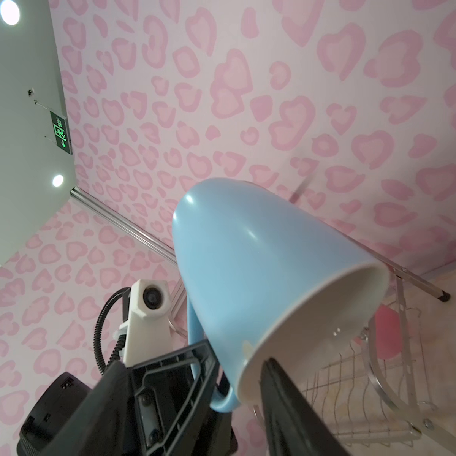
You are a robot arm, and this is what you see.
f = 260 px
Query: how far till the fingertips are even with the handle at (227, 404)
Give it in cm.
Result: ~1.8 centimetres
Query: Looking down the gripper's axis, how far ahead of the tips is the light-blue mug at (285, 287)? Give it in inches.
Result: ~0.4 inches
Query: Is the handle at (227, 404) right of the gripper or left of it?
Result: right
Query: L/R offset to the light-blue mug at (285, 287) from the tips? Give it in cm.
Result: right by 3.4 centimetres
